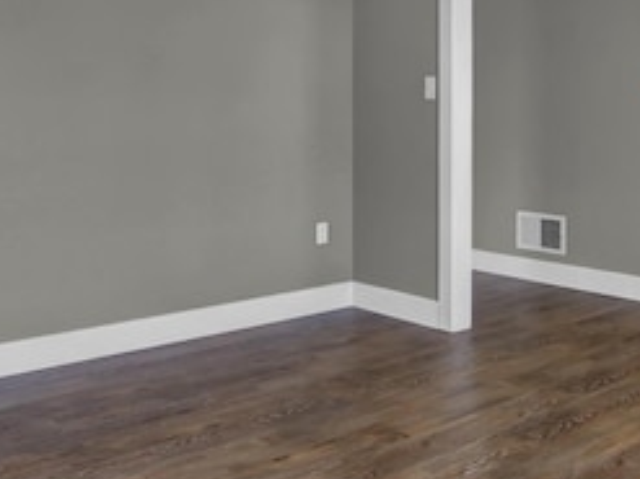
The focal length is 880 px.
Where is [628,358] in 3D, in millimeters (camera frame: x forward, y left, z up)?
(3830, -1374, -526)

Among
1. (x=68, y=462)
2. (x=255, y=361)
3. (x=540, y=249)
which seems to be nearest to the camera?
(x=68, y=462)

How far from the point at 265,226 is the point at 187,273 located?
0.49 meters

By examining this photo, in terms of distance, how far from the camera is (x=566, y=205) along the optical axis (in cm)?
540

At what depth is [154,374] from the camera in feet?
12.6

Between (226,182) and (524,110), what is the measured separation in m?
2.24

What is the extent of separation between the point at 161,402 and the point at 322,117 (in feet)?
6.23

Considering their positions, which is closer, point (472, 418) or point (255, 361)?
point (472, 418)

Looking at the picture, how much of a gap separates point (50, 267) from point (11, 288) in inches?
6.9

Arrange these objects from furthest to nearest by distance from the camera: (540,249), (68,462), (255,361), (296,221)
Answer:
(540,249) > (296,221) > (255,361) > (68,462)

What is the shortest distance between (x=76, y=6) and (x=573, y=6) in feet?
9.94

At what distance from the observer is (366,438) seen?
3.02m

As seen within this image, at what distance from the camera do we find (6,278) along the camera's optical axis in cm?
380

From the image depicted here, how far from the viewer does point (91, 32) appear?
12.8ft

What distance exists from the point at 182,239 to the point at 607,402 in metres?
2.10

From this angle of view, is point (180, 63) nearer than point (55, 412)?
No

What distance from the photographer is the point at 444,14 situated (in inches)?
167

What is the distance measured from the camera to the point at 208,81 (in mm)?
4288

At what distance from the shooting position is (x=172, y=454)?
2.96 meters

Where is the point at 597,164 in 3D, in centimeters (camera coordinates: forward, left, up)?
(519, -170, 46)

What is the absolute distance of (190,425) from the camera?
3.21 metres

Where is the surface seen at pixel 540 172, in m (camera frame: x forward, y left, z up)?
(5.56, -1.44, 0.44)

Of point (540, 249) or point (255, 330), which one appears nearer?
point (255, 330)
